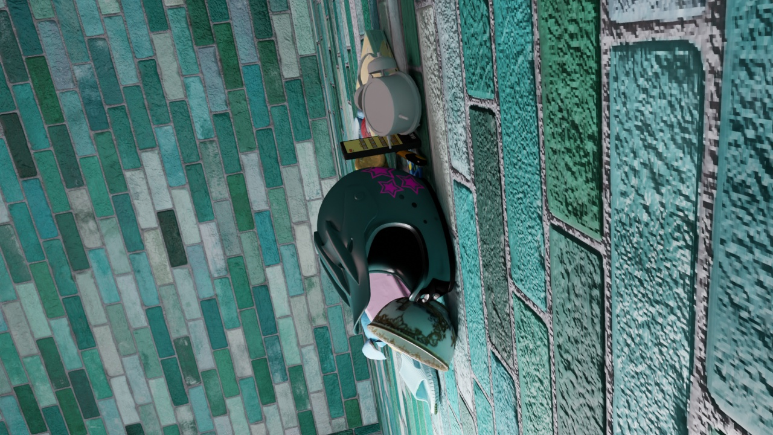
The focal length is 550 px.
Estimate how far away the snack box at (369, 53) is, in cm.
107.8
